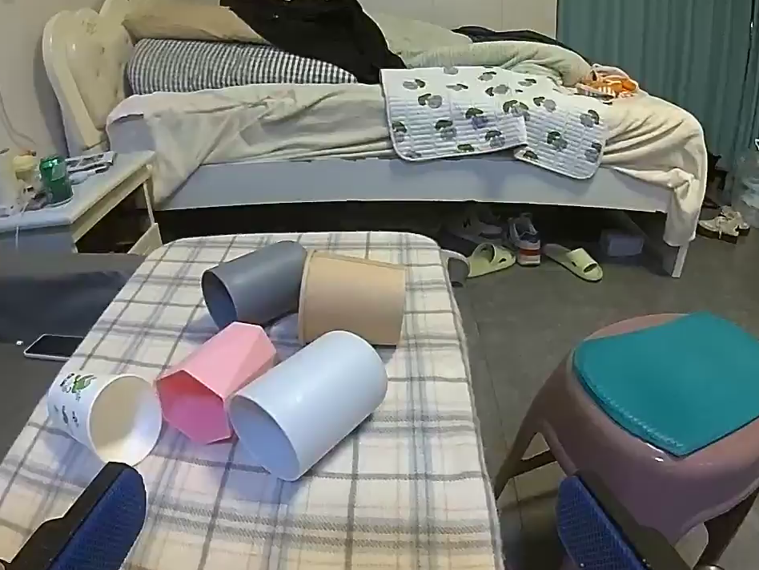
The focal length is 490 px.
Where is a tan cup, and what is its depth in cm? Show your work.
Pixel: (359, 296)
Edge pixels: (300, 297), (404, 302)
Size in the image = sqrt((404 - 300)^2 + (302 - 297)^2) = 104 px
Physical size: about 8.8 cm
Distance = focal length * physical size / size in the image = 490 * 8.8 / 104 = 41.5 cm
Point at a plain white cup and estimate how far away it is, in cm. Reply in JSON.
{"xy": [293, 415], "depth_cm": 30.5}
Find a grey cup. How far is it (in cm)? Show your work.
Pixel: (253, 289)
Edge pixels: (246, 254), (272, 321)
Size in the image = sqrt((272 - 246)^2 + (321 - 254)^2) = 72 px
Physical size: about 7.0 cm
Distance = focal length * physical size / size in the image = 490 * 7.0 / 72 = 47.6 cm
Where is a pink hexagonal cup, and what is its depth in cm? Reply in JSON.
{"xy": [194, 390], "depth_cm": 34.1}
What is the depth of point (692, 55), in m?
2.298
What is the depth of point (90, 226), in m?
1.035
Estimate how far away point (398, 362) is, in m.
0.438
